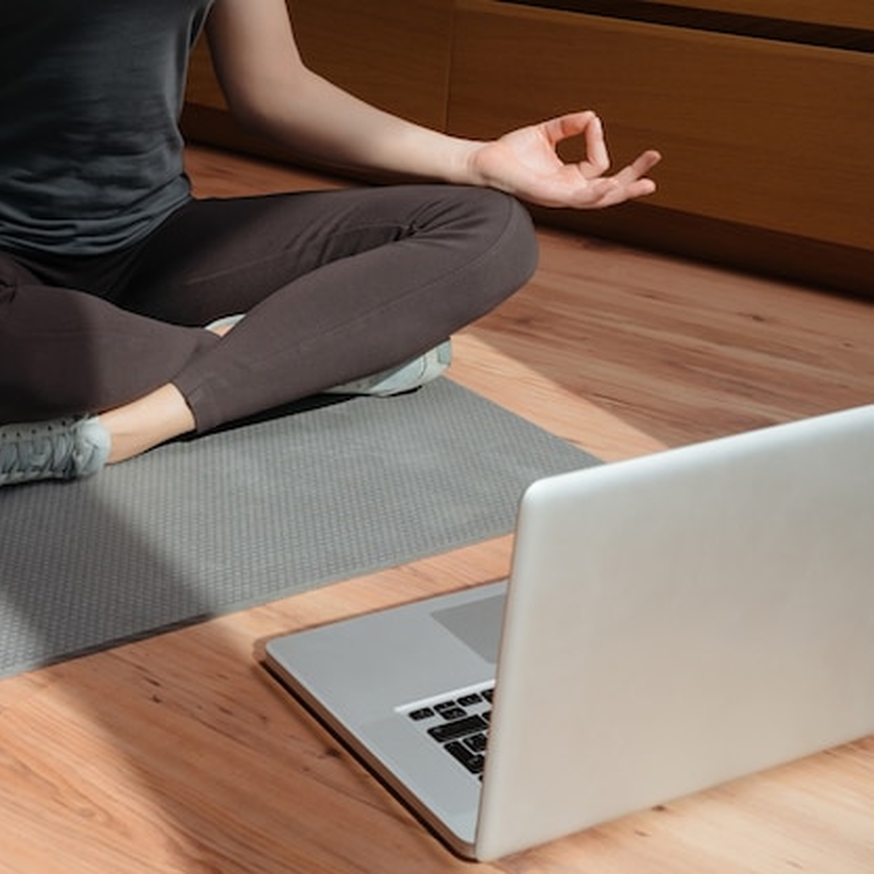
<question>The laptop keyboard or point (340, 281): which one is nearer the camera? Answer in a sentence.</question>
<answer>Weighing the laptop keyboard against point (340, 281) for camera distance, the nearer is the laptop keyboard.</answer>
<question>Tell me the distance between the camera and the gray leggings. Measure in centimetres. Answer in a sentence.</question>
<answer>The gray leggings have a depth from the camera of 235 centimetres.</answer>
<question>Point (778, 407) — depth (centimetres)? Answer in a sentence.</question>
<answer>Measured from the camera, point (778, 407) is 246 centimetres away.</answer>
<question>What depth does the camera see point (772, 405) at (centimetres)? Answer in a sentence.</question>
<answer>Relative to the camera, point (772, 405) sits at a depth of 247 centimetres.</answer>
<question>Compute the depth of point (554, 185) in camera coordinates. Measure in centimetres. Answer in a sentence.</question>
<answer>In this image, the depth of point (554, 185) is roughly 231 centimetres.</answer>
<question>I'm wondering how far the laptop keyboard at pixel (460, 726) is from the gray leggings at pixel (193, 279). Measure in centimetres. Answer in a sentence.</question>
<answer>The segment joining the gray leggings at pixel (193, 279) and the laptop keyboard at pixel (460, 726) has a length of 68 centimetres.</answer>
